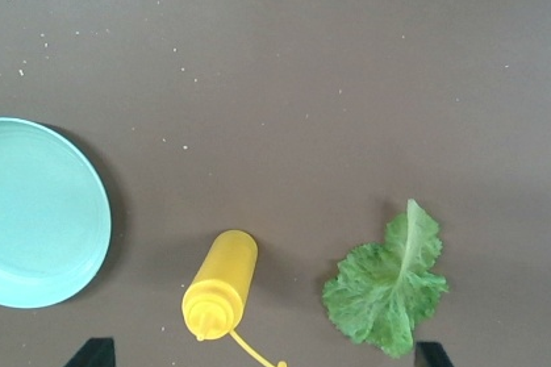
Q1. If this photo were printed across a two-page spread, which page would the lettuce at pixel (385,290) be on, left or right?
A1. Right

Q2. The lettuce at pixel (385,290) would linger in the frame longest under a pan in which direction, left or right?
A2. Right

